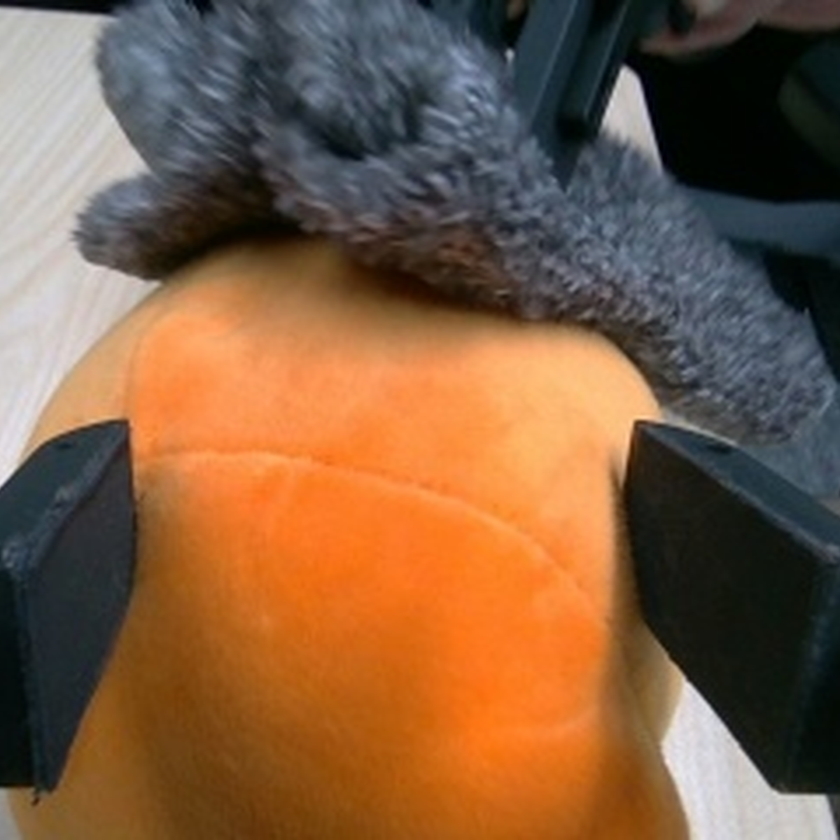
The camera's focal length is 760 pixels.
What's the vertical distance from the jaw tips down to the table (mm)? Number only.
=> 88
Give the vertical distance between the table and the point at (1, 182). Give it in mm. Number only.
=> 0
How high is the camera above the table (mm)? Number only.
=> 178
